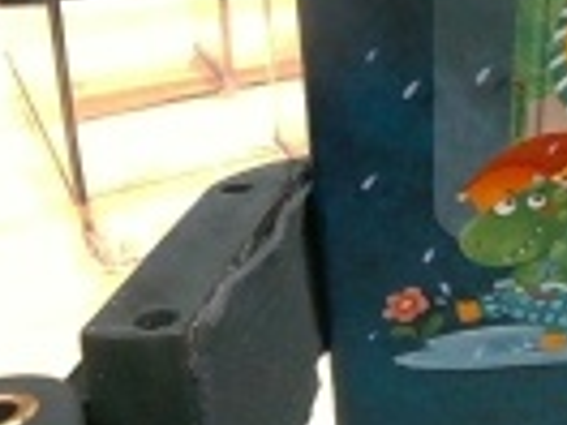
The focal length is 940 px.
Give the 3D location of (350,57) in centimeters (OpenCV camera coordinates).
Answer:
(0.6, -1.4, 8.5)

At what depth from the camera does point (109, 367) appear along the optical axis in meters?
0.072

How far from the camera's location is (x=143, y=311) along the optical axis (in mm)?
74

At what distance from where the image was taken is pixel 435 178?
90mm

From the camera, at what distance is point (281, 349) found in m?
0.087

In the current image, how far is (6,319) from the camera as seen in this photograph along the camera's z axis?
1.009 feet

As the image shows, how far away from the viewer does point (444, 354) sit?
0.100 metres

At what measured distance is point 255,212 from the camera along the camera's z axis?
0.089 m

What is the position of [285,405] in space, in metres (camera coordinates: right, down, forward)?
(0.001, 0.017, 0.088)

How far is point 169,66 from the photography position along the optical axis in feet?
1.452

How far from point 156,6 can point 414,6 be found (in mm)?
432

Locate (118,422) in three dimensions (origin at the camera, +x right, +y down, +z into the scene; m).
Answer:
(-0.011, 0.015, 0.072)

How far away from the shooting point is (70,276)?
322 mm
